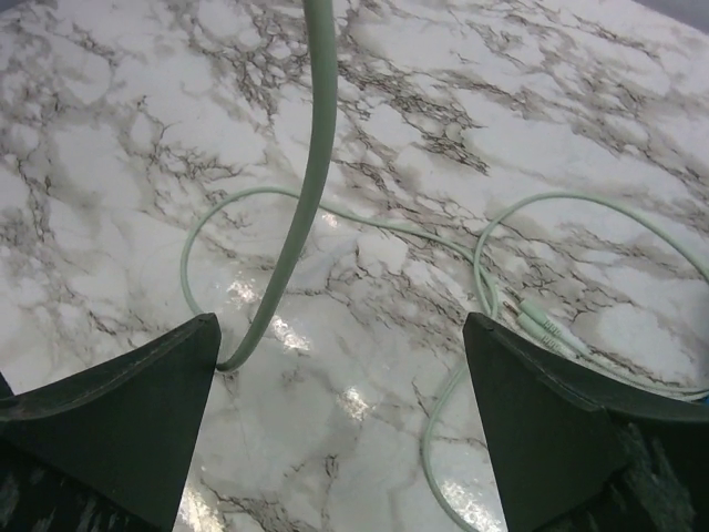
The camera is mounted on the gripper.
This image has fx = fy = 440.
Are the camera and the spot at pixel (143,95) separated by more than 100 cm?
no
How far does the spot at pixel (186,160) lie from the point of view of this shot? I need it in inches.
15.3
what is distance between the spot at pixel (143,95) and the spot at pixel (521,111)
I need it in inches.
14.6
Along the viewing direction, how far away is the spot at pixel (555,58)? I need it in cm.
44.8
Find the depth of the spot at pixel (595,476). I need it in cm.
6.8
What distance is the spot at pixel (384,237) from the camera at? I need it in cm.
34.6
